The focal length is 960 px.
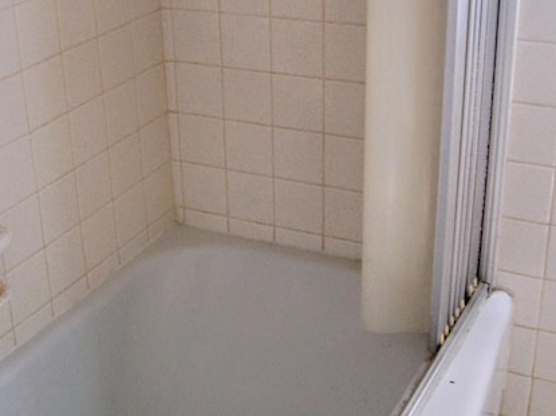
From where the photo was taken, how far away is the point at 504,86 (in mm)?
1660

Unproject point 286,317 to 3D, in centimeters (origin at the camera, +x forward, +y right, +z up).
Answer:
(198, 2, -22)

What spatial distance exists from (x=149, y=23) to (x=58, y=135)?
0.35 metres

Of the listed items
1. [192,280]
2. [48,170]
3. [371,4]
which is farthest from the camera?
[192,280]

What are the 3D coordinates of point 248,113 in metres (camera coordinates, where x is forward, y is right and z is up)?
(1.96, -0.06, 0.19)

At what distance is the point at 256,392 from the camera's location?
1991 millimetres

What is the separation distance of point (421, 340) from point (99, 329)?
0.62m

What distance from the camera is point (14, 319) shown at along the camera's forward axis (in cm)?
170

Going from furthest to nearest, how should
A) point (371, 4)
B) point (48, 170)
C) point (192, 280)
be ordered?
point (192, 280)
point (48, 170)
point (371, 4)

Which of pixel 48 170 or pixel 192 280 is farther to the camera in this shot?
pixel 192 280

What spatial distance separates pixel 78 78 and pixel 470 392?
88cm

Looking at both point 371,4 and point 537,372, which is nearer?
point 371,4

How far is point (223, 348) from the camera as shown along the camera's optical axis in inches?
79.1

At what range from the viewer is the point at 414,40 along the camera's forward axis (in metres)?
1.44

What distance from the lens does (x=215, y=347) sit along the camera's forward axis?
2.01m

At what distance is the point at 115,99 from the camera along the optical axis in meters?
1.86

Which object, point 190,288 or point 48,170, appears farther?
point 190,288

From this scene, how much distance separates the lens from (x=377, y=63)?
4.85ft

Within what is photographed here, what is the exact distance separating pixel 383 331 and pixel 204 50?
0.69 metres

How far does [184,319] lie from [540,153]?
0.79 m

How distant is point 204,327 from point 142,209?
28 centimetres

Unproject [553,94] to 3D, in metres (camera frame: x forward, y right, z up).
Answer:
(1.65, 0.46, 0.19)

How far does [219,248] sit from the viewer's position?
2036mm
